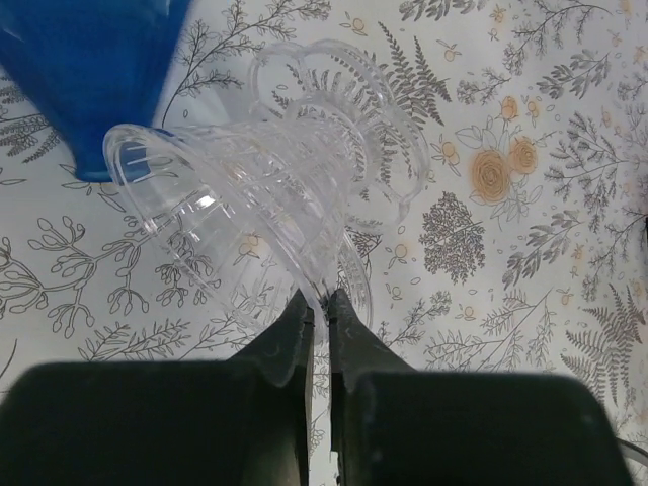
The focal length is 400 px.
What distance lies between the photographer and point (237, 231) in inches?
8.25

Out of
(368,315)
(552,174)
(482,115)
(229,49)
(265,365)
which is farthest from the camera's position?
(552,174)

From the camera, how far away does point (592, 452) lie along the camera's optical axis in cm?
2.9

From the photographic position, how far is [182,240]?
7.74 inches

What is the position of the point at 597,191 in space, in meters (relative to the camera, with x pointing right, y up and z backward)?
(0.242, 0.049, -0.347)

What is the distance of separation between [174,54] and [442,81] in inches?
6.90

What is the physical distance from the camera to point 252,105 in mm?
214

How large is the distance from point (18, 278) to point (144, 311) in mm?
53

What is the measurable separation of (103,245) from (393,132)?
0.18 metres

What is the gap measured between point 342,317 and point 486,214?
21.6 cm

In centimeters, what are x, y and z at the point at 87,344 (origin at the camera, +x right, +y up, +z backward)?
(-10.9, -4.5, -17.9)

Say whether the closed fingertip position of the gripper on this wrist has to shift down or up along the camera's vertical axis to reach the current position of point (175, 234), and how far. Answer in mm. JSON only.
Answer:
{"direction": "up", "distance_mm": 25}

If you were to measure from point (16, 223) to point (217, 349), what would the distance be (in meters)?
0.11

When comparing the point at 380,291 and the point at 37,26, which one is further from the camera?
the point at 380,291

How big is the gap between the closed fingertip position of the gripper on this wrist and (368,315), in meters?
0.10

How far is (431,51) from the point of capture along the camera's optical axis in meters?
0.27

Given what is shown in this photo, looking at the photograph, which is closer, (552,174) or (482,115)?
(482,115)

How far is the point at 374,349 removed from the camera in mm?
87

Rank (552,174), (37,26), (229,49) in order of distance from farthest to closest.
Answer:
(552,174), (229,49), (37,26)

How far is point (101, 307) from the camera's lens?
18.2 cm

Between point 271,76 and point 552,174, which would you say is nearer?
point 271,76

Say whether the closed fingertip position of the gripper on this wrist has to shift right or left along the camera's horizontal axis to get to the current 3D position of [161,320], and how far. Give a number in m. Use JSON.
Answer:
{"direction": "left", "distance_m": 0.078}

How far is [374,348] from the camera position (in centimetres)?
8.8

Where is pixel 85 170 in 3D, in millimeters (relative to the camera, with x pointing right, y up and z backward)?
(-110, 35, -179)

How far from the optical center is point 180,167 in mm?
196

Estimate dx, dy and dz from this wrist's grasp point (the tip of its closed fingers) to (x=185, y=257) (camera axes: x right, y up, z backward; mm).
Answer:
(-68, 14, -49)

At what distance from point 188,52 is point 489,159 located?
0.21 m
